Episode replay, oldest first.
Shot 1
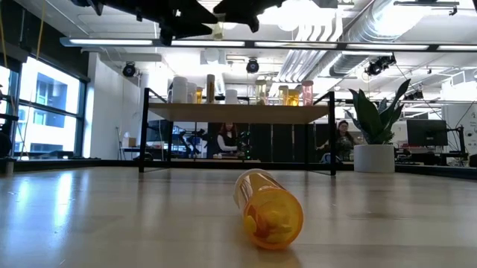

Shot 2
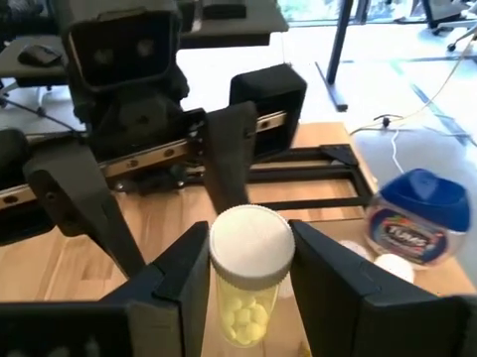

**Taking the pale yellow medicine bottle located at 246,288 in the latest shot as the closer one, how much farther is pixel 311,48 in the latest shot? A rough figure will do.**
about 302 centimeters

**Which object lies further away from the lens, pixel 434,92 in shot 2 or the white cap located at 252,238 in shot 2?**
pixel 434,92 in shot 2

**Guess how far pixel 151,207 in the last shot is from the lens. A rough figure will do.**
about 55 centimeters

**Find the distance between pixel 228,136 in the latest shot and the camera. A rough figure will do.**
about 16 centimeters

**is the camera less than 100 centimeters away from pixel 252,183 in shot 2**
yes

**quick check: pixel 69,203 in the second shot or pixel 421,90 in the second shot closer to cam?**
pixel 69,203 in the second shot

